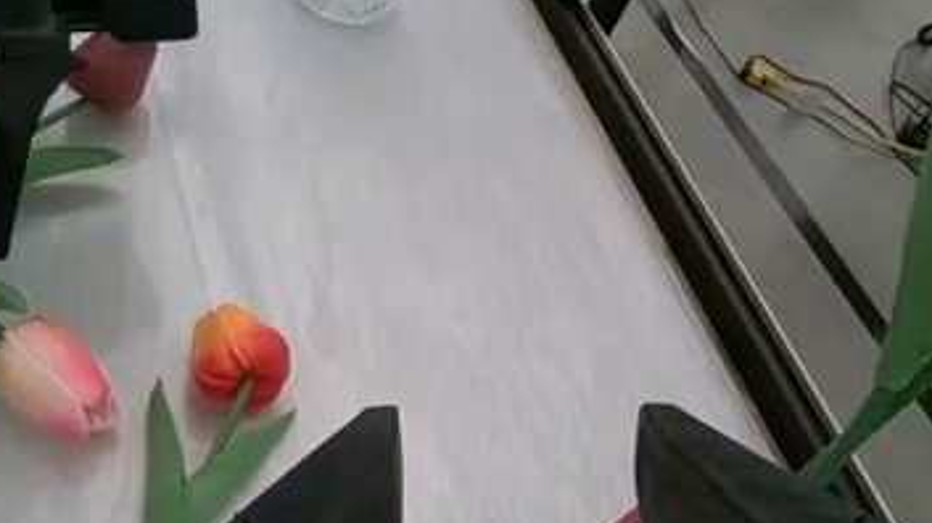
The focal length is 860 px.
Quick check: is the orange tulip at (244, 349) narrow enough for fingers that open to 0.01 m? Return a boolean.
False
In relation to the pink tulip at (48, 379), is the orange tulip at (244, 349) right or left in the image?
Right.
